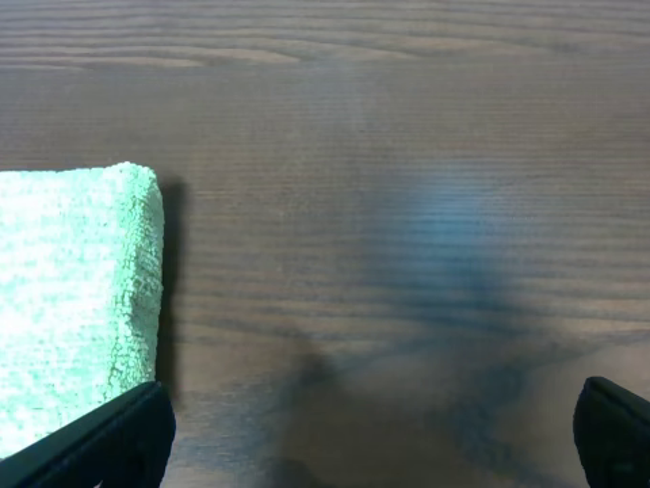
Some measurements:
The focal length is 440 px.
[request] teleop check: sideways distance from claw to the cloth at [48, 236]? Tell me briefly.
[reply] Roughly 123 millimetres to the left for the cloth.
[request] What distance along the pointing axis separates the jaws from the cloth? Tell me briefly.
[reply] Approx. 82 millimetres.
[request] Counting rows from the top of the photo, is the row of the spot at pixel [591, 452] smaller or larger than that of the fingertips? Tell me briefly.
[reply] The row number is larger for the spot at pixel [591, 452].
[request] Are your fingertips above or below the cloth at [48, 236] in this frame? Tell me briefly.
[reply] In the frame, the fingertips are below the cloth at [48, 236].
